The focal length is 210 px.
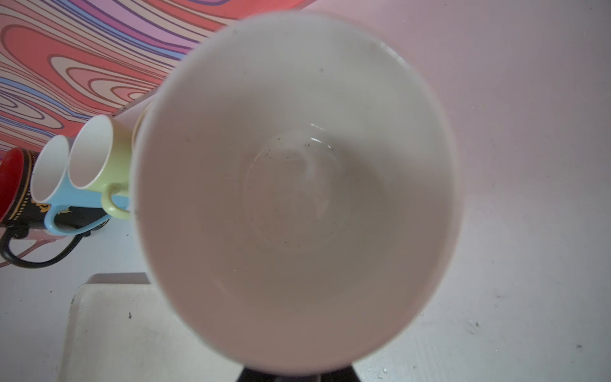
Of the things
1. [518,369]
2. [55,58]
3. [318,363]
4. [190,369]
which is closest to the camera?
[318,363]

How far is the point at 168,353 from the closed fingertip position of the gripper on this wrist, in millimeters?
270

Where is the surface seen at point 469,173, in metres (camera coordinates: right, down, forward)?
(0.156, -0.014, 0.188)

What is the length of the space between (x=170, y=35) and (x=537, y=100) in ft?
1.544

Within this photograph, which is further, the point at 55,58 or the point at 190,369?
the point at 55,58

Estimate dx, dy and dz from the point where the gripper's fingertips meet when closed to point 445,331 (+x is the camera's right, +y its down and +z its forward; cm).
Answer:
(12.5, 5.6, 7.9)

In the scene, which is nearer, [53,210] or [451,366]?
[451,366]

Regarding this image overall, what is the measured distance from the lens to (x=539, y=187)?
0.554ft

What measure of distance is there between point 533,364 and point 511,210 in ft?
0.335

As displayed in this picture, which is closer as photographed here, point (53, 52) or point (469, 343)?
point (469, 343)

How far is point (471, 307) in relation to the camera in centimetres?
17.0

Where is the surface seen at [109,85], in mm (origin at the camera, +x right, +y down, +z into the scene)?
(-355, -190, 413)

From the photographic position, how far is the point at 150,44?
1.171 feet

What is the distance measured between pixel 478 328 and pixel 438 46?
0.808 feet

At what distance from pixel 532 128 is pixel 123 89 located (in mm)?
607

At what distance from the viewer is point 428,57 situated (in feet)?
0.730

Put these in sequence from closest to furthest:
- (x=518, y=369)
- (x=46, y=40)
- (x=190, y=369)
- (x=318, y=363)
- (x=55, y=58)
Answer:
(x=318, y=363) → (x=518, y=369) → (x=190, y=369) → (x=46, y=40) → (x=55, y=58)

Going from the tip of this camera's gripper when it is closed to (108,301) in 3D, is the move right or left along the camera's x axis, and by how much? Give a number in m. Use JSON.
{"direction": "left", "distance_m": 0.281}

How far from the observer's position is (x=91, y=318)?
1.094 ft

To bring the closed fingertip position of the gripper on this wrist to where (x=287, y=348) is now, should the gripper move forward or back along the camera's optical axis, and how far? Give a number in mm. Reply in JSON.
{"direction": "back", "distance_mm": 28}

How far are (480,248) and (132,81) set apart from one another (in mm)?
574

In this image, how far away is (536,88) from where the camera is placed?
0.599ft

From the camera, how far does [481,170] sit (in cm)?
18.5

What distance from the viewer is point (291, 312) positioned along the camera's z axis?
83mm

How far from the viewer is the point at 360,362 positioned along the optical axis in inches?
7.52

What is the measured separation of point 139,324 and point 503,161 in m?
0.451

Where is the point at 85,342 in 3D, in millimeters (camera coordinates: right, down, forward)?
(-320, 219, 328)
